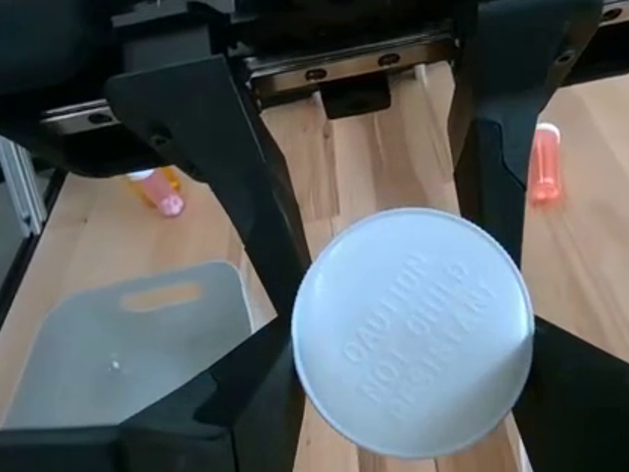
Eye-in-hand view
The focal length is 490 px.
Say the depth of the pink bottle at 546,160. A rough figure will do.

35 centimeters

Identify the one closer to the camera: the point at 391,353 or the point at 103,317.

The point at 391,353

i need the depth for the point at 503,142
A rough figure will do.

12 centimeters

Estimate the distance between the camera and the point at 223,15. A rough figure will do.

12 centimeters

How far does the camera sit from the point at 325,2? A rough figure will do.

11 centimeters

